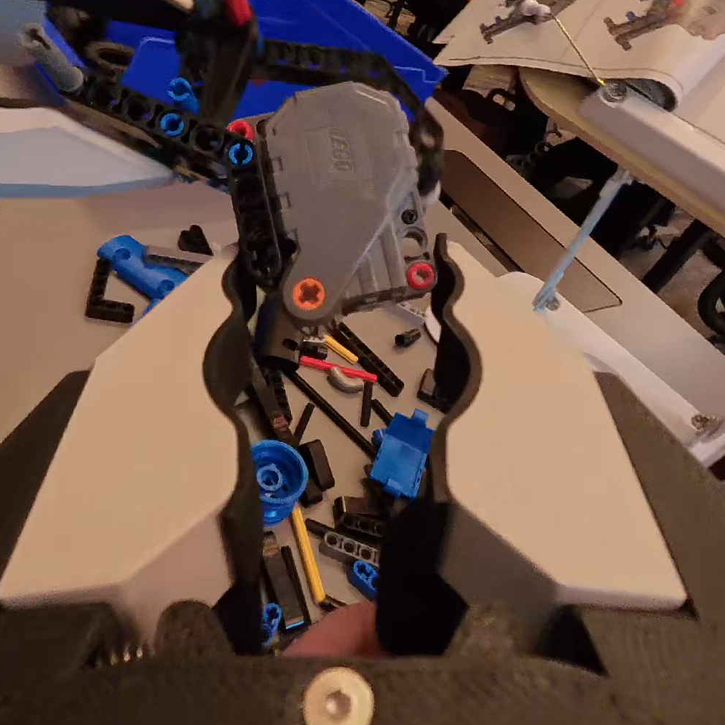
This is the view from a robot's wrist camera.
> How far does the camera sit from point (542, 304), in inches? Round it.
18 in
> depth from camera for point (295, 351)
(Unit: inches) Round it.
13 in
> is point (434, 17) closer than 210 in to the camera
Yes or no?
yes
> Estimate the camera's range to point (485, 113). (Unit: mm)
2317 mm
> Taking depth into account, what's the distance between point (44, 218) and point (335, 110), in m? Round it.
0.28 m
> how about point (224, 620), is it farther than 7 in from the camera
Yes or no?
yes
